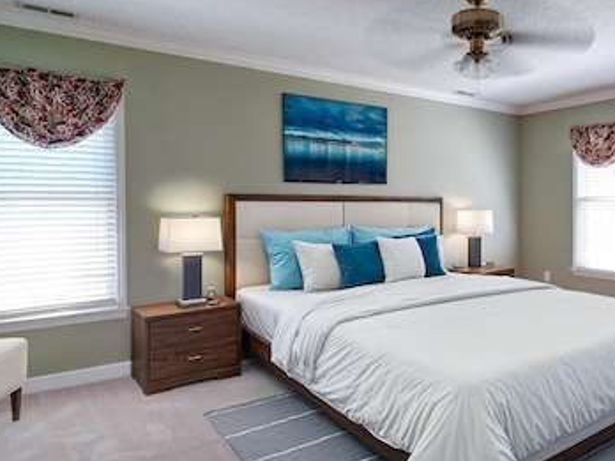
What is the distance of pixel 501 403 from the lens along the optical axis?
1992mm

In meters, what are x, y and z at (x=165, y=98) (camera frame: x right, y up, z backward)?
(-1.09, 1.06, -4.13)

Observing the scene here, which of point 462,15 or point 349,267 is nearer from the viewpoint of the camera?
point 462,15

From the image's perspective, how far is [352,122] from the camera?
192 inches

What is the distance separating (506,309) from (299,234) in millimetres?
1909

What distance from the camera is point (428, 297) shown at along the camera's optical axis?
341cm

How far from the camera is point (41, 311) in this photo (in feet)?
12.7

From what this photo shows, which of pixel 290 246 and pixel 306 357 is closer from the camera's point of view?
pixel 306 357

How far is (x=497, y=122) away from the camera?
233 inches

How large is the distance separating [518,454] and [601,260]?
4094 millimetres

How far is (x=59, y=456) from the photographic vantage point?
9.53 feet

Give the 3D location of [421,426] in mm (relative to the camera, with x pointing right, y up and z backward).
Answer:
(488, -816, -2058)

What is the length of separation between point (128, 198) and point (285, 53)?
1.72 m

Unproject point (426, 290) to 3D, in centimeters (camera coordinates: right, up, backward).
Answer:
(93, -46, -372)

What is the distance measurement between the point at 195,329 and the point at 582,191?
4.48 m

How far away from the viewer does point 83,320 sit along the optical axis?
3.96 metres

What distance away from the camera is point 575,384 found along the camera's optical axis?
7.30 feet

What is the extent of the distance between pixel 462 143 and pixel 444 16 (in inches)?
105

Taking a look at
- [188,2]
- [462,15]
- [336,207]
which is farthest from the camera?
[336,207]

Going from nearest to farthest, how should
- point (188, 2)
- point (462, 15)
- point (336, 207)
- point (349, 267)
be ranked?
point (462, 15)
point (188, 2)
point (349, 267)
point (336, 207)

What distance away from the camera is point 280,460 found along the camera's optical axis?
269 cm

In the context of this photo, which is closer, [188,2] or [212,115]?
[188,2]

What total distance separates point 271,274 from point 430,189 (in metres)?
2.18
